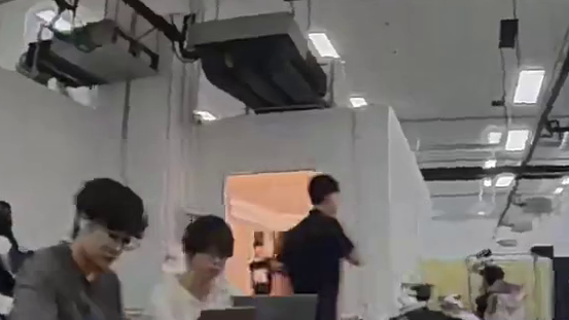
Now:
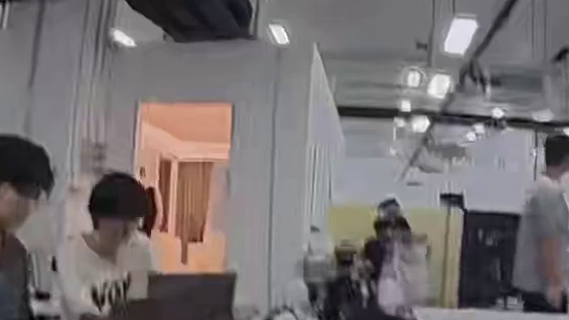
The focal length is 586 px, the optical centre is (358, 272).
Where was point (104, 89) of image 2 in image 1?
[192, 161]
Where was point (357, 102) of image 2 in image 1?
[441, 164]
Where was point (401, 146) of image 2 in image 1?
[489, 205]
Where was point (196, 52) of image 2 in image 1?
[276, 122]
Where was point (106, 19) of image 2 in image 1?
[189, 96]
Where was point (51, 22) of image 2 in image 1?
[138, 101]
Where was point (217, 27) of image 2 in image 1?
[294, 98]
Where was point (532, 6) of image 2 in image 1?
out of view
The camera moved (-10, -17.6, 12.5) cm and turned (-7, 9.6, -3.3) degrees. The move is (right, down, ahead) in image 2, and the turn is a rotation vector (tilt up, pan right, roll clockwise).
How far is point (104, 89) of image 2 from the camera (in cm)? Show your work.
Match in image 1: (192, 161)
Lens distortion: too large to triangulate
Depth by eye ≈ 590.7 cm
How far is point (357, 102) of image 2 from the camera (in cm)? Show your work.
Match in image 1: (441, 164)
Lens distortion: small
With the camera's turn undone = (441, 164) rotated by (7, -9.6, 3.3) degrees = (351, 92)
Parallax in y = 92 - 102 = -10 px
Pixels from centre = 92 - 272 = -180 px
Depth = (focal length × move down - pixels from centre × move ahead) / parallax = (586 × (-17.6) - (-180) × 12.5) / (-10) = (-10313.6 - (-2250)) / (-10) = -8063.6 / (-10) = 806.4 cm
